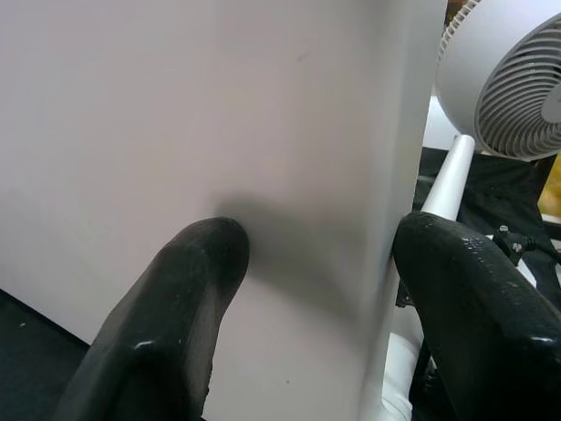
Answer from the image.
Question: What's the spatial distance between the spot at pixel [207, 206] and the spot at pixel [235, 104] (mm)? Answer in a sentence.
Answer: The actual distance between the spot at pixel [207, 206] and the spot at pixel [235, 104] is close to 32 millimetres.

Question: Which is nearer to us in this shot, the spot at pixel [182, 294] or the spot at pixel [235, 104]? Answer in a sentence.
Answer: Between the spot at pixel [182, 294] and the spot at pixel [235, 104], the one closer to the camera is the spot at pixel [182, 294].

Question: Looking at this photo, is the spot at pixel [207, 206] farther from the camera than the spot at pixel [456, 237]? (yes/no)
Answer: Yes.

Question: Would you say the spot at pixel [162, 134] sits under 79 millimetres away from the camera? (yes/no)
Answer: No.

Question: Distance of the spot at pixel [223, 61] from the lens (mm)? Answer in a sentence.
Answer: The scene depth at the spot at pixel [223, 61] is 81 millimetres.

